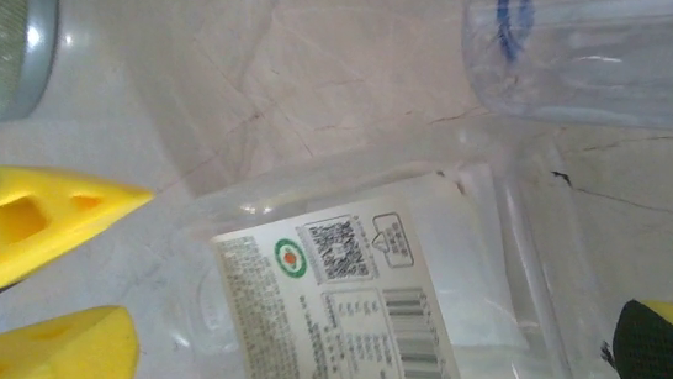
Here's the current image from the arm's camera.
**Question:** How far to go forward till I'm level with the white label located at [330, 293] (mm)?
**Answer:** 36 millimeters

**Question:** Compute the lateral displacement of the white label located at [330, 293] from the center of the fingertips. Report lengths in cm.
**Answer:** left: 1.2 centimeters

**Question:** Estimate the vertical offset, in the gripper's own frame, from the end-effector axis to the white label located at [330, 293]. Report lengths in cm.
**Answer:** down: 2.5 centimeters

